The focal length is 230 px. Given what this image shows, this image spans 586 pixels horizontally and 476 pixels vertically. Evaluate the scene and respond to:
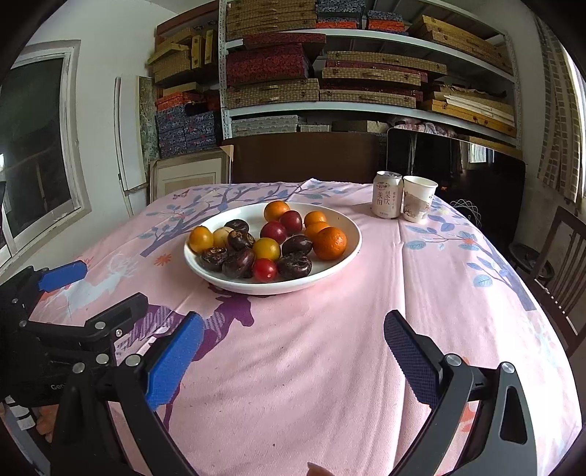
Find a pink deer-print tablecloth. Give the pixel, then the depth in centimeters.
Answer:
(293, 366), 18.0 centimeters

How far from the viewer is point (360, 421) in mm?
126

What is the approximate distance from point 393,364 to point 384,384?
0.023 m

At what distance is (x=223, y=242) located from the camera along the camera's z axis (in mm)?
312

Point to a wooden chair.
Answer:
(560, 264)

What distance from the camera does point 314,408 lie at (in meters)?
0.143

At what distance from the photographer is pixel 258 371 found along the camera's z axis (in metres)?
0.174

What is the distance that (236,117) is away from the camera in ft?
3.828

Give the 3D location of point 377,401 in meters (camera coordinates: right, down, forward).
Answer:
(0.065, 0.119, 0.139)

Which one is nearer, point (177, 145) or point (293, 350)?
point (293, 350)

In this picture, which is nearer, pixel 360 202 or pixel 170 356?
pixel 170 356

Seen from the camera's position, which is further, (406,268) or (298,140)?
(298,140)

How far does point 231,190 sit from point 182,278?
15.52 inches

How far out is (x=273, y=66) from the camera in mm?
870

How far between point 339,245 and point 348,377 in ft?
0.542

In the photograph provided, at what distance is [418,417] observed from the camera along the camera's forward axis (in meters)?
0.118

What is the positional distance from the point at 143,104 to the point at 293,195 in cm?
147.5

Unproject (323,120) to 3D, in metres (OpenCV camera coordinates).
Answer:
(0.172, -0.770, 1.178)

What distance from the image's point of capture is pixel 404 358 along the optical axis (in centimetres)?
8.5
